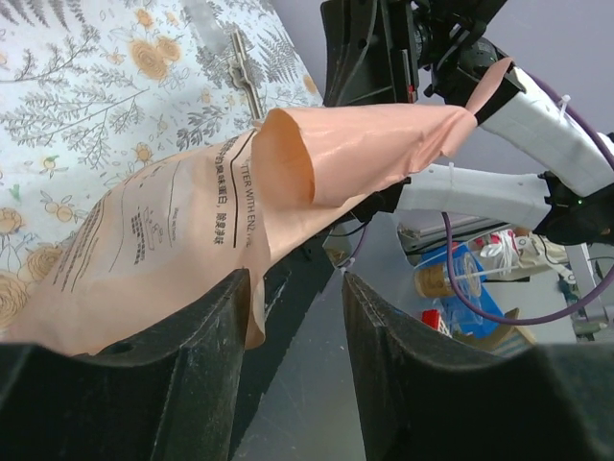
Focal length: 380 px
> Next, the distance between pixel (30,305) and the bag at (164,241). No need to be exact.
11 centimetres
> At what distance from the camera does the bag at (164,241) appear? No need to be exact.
20 centimetres
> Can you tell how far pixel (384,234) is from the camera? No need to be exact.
80 centimetres
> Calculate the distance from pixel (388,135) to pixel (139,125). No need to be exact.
31 centimetres
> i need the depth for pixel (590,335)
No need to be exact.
245 centimetres
